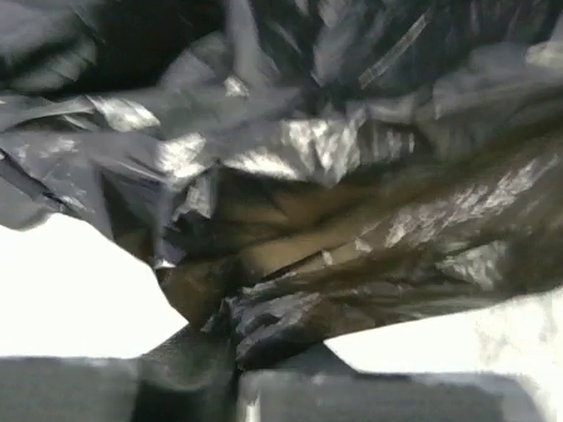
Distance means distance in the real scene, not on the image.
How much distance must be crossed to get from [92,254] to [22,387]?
42.7 cm

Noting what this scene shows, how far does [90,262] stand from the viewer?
1.407 ft

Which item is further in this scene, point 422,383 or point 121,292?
point 121,292

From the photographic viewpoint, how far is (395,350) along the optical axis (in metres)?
0.312

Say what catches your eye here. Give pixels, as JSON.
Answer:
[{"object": "bag", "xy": [354, 146]}]

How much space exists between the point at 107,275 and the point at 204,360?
14.48 inches

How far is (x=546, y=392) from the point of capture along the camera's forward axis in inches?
10.82

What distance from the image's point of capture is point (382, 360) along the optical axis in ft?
1.029

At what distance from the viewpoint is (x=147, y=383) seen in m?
0.040

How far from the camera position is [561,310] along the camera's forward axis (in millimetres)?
282

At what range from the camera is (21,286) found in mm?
456

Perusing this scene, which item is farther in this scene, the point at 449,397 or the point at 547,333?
the point at 547,333

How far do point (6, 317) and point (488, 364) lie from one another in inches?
16.56

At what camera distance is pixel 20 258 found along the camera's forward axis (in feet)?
1.526

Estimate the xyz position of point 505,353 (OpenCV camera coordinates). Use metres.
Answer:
(0.134, 0.085, 0.288)

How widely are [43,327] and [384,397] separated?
46.8 centimetres

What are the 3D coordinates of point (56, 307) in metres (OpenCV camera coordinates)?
(-0.204, 0.088, 0.433)

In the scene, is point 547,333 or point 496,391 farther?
point 547,333
